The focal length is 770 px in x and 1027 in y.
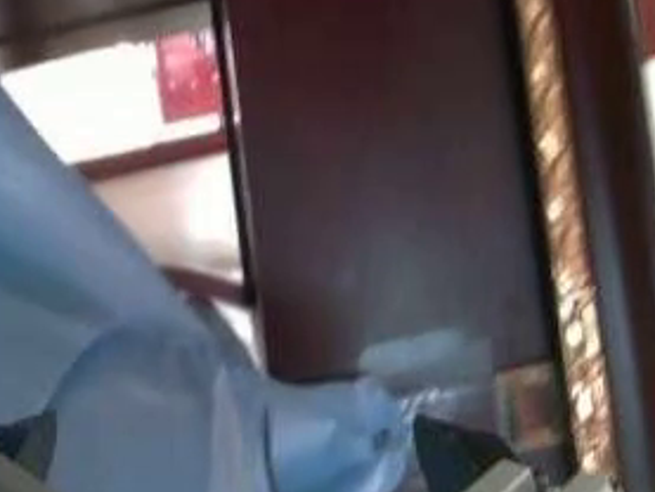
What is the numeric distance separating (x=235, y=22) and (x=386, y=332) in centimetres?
12.3

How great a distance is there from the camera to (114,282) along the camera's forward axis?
0.322m

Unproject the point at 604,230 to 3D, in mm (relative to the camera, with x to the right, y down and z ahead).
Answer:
(114, -6, 347)

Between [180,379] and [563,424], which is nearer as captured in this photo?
[180,379]

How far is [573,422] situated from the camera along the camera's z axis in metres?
0.350

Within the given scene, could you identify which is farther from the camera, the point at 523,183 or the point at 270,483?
the point at 523,183

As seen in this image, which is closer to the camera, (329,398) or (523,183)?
(329,398)

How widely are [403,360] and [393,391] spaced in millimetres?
11

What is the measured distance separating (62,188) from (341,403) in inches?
5.43

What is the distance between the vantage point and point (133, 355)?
0.315 m

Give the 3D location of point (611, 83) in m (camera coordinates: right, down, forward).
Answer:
(0.119, -0.053, 0.349)

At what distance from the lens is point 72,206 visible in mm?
325

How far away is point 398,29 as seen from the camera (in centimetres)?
35.3

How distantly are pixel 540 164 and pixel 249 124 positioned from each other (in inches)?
5.05

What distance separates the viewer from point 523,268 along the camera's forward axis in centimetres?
35.9

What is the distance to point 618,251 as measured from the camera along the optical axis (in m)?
0.345

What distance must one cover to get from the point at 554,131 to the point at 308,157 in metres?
0.106

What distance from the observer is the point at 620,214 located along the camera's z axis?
34.4 cm

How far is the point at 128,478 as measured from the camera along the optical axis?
1.006ft

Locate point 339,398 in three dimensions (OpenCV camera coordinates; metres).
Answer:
(0.004, 0.046, 0.323)

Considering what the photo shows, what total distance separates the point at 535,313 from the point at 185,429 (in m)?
0.158
